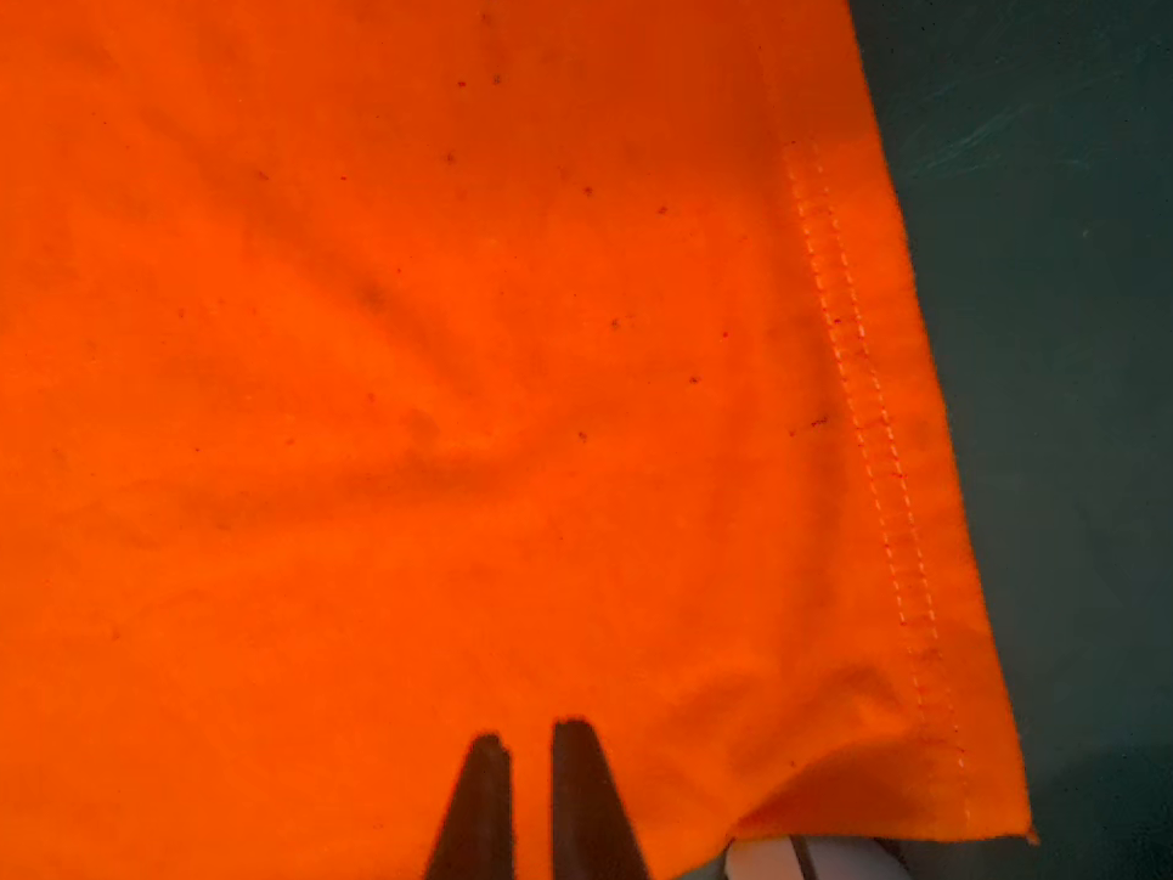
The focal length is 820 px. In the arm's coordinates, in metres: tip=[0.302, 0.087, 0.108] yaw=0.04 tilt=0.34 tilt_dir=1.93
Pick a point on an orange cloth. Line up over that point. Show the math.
Orange cloth: at (133, 326)
Spot straight below the gripper: (546, 494)
Offset right in the image: about -0.096 m
Offset up in the image: about 0.036 m
Image right, in the arm's axes = (cos(yaw), sin(yaw)) = (cos(0.04), sin(0.04)) = (0.999, 0.040)
Image up, in the arm's axes = (-sin(yaw), cos(yaw)) = (-0.040, 0.999)
Move = offset right * image right + offset up * image up = -0.096 * (0.999, 0.040) + 0.036 * (-0.040, 0.999) = (-0.097, 0.032) m
Target = tip + move = (0.302, 0.087) + (-0.097, 0.032) = (0.205, 0.119) m
Distance to move = sqrt((-0.097)^2 + 0.032^2) = 0.102 m
Lined up to begin with (within 0.02 m)? 0.102 >= 0.02, so no
